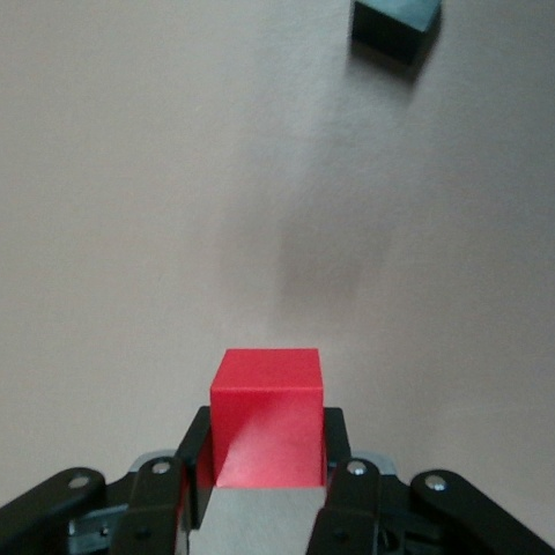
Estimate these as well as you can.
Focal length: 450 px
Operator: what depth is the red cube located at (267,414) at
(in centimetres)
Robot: about 13.6 centimetres
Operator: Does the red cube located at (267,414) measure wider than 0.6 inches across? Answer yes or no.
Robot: yes
